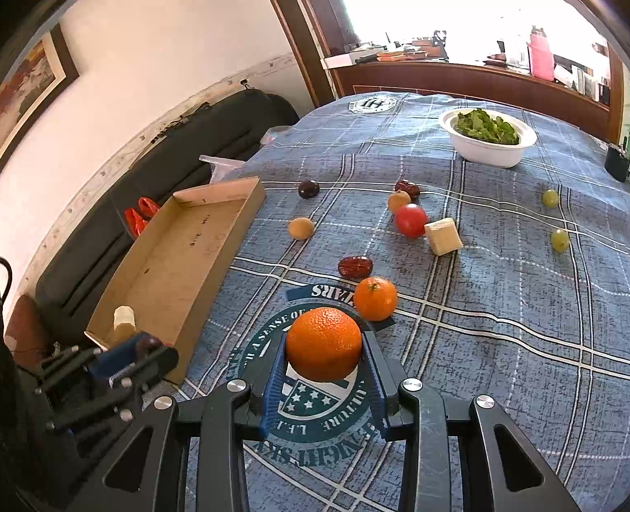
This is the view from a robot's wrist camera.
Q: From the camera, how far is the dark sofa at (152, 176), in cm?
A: 97
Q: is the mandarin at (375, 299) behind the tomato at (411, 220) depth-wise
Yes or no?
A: no
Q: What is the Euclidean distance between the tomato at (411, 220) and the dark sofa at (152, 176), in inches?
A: 47
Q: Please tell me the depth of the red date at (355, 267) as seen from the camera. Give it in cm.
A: 22
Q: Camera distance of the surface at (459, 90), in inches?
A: 23
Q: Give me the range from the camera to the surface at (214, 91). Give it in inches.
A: 45
